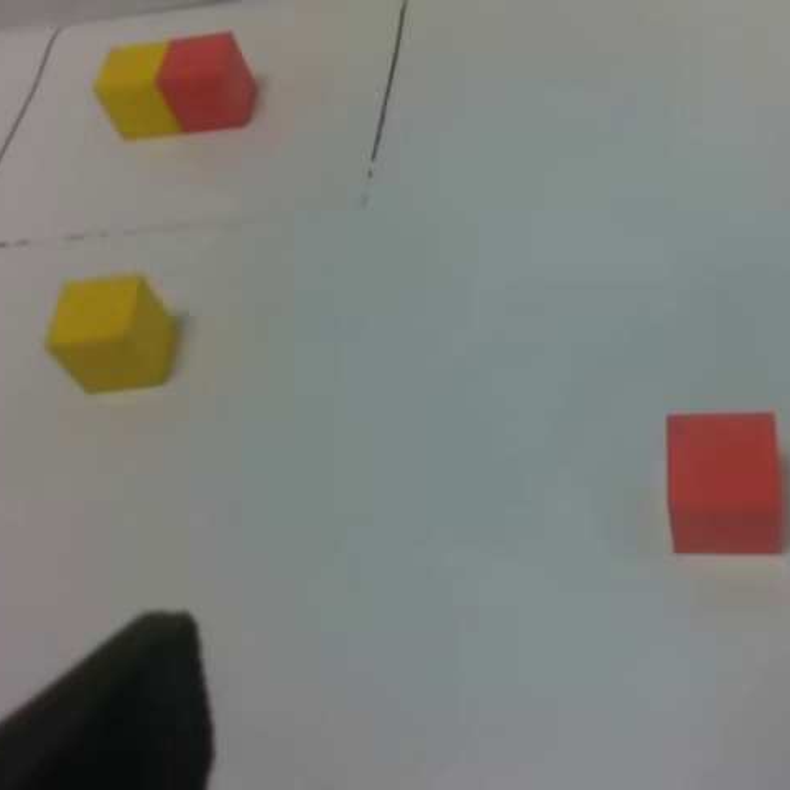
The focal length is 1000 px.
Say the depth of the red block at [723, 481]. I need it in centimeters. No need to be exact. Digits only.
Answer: 36
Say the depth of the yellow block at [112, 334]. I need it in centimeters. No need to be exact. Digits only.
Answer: 46
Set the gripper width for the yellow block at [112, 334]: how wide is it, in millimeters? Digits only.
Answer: 62
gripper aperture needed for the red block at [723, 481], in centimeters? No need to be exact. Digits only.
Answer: 4
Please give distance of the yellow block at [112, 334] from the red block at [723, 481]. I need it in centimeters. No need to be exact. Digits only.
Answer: 28
